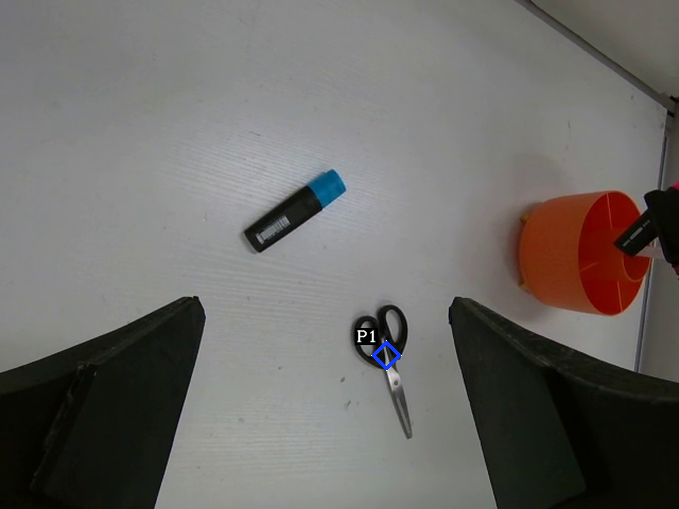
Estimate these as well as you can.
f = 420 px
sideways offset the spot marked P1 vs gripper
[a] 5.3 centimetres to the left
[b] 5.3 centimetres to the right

[b]

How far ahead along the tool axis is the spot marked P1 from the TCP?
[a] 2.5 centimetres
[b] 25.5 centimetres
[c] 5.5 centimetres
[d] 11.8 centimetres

[d]

